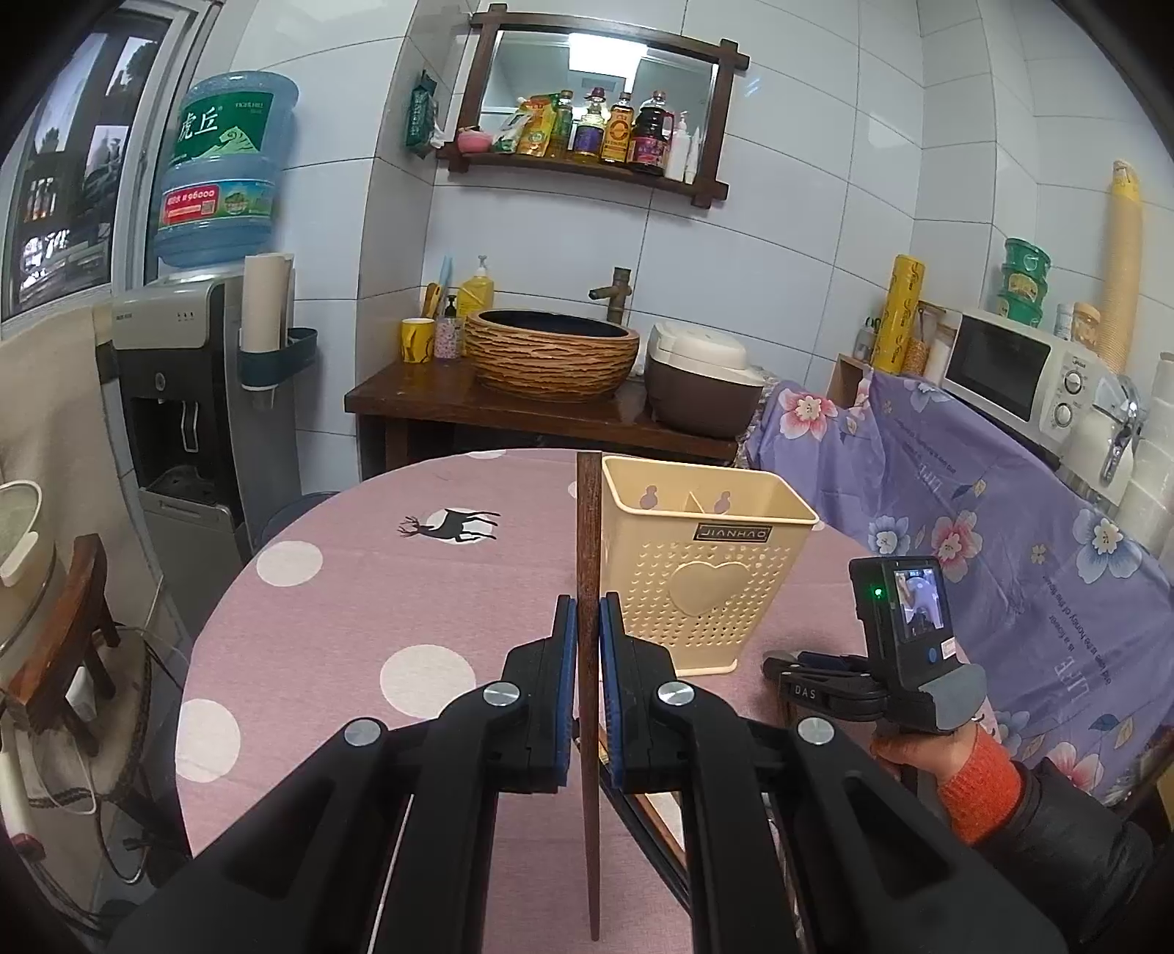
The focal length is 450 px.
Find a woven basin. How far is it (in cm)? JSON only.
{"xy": [551, 352], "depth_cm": 80.0}
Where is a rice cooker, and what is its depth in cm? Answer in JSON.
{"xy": [697, 381], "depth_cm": 77.9}
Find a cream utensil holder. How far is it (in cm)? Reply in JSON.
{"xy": [704, 573], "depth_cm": 27.6}
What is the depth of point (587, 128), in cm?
85.0
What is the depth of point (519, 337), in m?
0.790
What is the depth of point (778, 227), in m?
1.054
